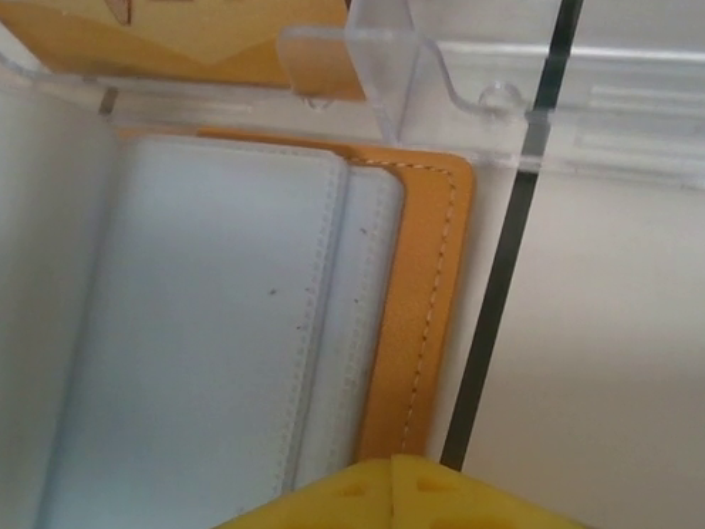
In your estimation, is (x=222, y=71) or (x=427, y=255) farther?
(x=222, y=71)

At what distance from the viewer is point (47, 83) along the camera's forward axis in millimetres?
145

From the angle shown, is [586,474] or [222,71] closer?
[586,474]

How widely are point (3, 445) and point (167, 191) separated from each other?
0.06 metres

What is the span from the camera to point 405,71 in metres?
0.11

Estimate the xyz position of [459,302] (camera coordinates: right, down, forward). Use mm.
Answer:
(19, 7, 99)

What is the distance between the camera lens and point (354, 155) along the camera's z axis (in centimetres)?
10.6

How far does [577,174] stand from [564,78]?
1.8 cm

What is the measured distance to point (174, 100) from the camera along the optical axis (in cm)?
13.0

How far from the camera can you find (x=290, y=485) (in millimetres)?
91

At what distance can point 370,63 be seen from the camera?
0.10 m

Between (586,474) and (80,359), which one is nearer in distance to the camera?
(586,474)

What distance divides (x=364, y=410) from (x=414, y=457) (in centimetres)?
1.2

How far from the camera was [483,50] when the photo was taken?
4.21 inches

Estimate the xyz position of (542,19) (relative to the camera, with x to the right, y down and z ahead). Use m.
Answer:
(0.036, -0.046, 0.104)

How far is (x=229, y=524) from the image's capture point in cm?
7.0

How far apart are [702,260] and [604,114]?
0.098 feet

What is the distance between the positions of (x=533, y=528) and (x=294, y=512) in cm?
3.0

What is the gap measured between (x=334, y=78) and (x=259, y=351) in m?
0.05

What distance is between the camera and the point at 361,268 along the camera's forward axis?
9.3 cm

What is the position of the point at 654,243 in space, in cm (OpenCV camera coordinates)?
(5.0, -0.3, 9.0)
